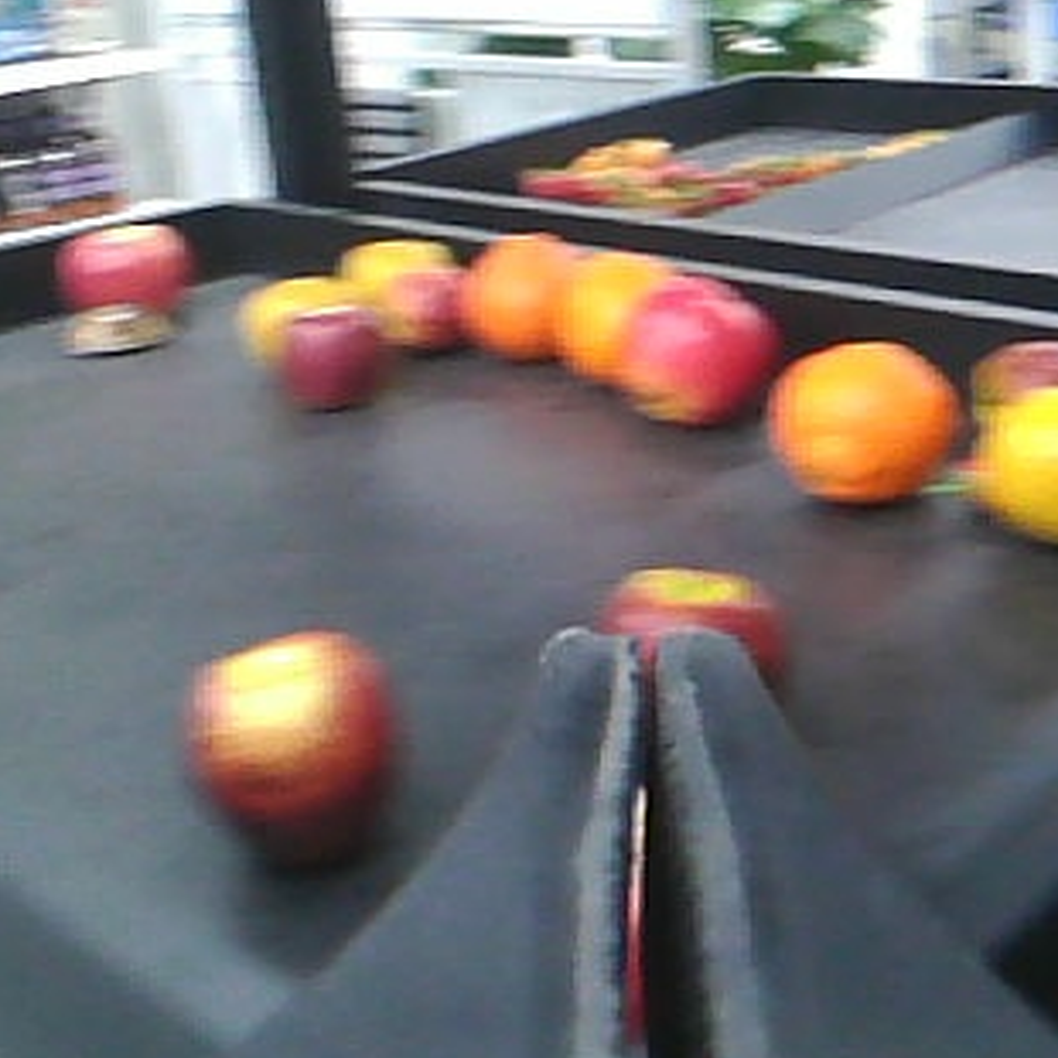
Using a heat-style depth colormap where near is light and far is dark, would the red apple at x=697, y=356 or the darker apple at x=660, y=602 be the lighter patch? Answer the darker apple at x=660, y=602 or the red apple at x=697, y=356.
the darker apple

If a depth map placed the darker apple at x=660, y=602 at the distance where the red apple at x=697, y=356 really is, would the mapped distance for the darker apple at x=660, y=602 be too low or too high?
too high

